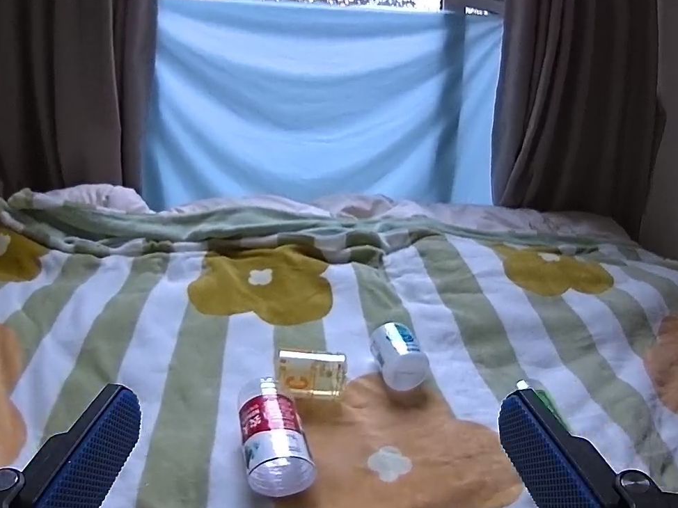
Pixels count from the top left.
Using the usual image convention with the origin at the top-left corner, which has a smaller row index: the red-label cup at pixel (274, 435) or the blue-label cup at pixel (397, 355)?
the blue-label cup
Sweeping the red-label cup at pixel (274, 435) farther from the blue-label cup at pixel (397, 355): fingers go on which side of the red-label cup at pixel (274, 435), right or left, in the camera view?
right
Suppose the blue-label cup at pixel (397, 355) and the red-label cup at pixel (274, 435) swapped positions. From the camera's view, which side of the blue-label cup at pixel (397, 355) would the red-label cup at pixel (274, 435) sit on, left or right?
right
